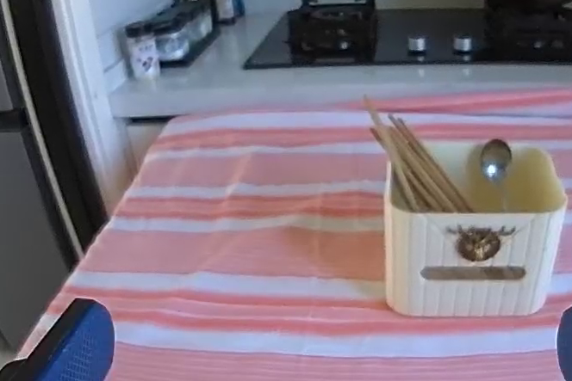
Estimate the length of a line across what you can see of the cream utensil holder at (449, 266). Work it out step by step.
Real size ≈ 15.3 cm
Edges: (384, 230), (561, 230)
Apparent size = 561 - 384 = 177 px
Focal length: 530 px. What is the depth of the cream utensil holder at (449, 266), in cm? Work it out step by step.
Distance from the camera = focal length * real size / apparent size = 530 * 15.3 / 177 = 45.8 cm
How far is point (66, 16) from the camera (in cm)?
80.1
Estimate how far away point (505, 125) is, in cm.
80.4
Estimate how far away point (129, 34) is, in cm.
93.4
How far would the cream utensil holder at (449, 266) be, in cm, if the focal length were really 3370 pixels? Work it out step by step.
Distance from the camera = focal length * real size / apparent size = 3370 * 15.3 / 177 = 291.3 cm
